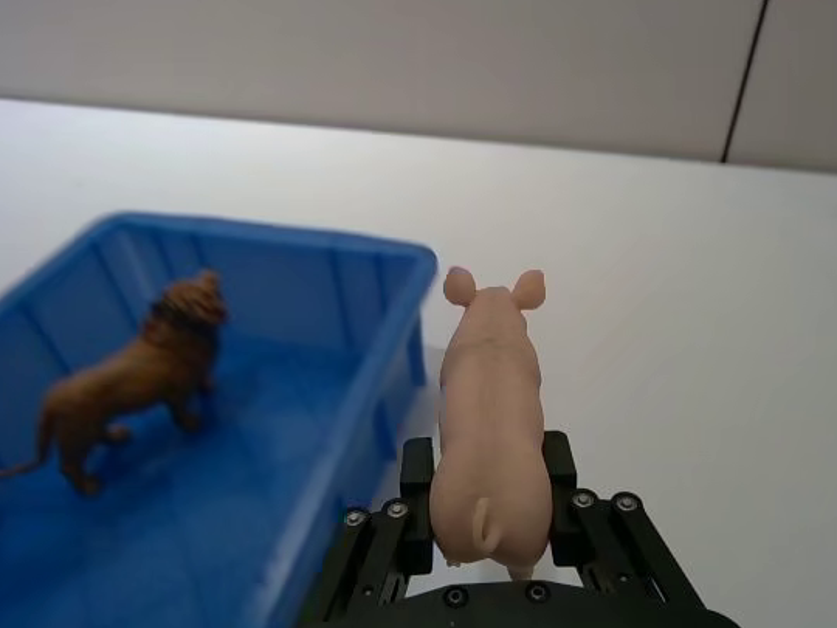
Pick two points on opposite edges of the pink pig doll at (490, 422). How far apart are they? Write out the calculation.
Actual span ≈ 2.7 cm
Opposite edges: (439, 421), (543, 425)
Apparent span = √((543 − 439)² + (425 − 421)²) = 104 px
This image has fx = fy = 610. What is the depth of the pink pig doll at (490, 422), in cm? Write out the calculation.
Depth = focal length × actual span ÷ apparent span = 610 × 2.7 ÷ 104 = 15.8 cm
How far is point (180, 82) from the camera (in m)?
0.570
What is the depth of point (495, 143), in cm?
53.7
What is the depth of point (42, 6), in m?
0.548
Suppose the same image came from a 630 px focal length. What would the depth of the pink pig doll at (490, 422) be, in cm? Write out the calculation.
Depth = focal length × actual span ÷ apparent span = 630 × 2.7 ÷ 104 = 16.4 cm
